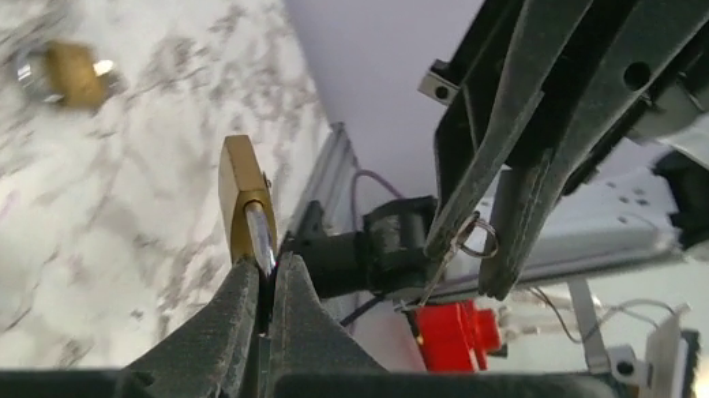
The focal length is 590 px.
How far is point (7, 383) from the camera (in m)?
0.034
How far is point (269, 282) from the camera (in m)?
0.125
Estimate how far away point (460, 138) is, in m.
0.229
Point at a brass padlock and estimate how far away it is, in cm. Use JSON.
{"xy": [63, 77], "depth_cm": 32.4}
